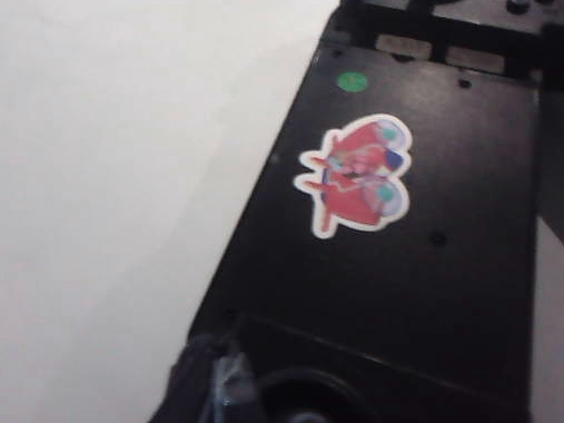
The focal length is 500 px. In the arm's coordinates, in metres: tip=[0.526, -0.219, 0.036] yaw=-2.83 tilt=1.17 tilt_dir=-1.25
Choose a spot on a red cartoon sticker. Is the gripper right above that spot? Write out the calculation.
Red cartoon sticker: at (355, 188)
Where the gripper would land: (237, 422)
Offset right in the picture: about 0.035 m
Offset up in the picture: about 0.058 m
Picture right, in the arm's axes = (cos(yaw), sin(yaw)) = (cos(-2.83), sin(-2.83)) = (-0.952, -0.307)
Picture up, in the arm's axes = (-sin(yaw), cos(yaw)) = (0.307, -0.952)
Move = offset right * picture right + offset up * picture up = 0.035 * (-0.952, -0.307) + 0.058 * (0.307, -0.952) = (-0.016, -0.066) m
Goal = tip + move = (0.526, -0.219) + (-0.016, -0.066) = (0.510, -0.285) m
Length of the move = sqrt((-0.016)^2 + (-0.066)^2) = 0.068 m
Lined up (within 0.02 m)? 0.068 >= 0.02, so no
